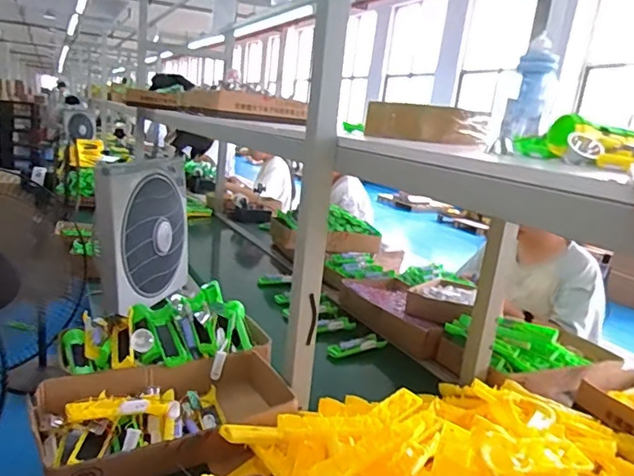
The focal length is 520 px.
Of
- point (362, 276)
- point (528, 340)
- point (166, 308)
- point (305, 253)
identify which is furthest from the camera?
point (362, 276)

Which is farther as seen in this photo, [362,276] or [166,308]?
[362,276]

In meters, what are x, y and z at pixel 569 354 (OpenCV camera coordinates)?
(0.574, 0.269, 1.219)

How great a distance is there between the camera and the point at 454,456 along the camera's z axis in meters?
0.685

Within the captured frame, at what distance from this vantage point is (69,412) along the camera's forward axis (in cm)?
78.3

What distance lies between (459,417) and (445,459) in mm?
274

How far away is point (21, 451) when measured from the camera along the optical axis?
1260 mm

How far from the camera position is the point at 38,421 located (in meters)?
0.786

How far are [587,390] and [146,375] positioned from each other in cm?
89.3

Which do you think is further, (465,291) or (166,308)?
(465,291)

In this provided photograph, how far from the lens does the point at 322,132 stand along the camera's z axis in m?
0.840

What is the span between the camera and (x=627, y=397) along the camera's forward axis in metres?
1.064

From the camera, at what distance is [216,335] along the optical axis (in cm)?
106.1

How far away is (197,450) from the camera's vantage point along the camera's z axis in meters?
0.790

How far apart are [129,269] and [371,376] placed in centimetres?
65.5

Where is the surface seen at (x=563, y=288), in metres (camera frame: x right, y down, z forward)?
(0.715, 0.149, 1.563)

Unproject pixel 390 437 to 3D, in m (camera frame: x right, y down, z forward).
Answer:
(0.102, 0.276, 0.715)

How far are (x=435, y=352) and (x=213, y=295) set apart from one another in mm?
565

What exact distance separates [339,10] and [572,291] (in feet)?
3.752

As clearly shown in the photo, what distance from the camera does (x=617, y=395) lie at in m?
1.067

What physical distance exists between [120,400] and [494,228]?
79.6 cm

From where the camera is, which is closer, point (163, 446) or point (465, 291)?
point (163, 446)

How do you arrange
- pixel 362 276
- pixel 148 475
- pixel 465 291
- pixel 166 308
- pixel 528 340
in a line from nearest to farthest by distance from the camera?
pixel 148 475 < pixel 166 308 < pixel 528 340 < pixel 465 291 < pixel 362 276
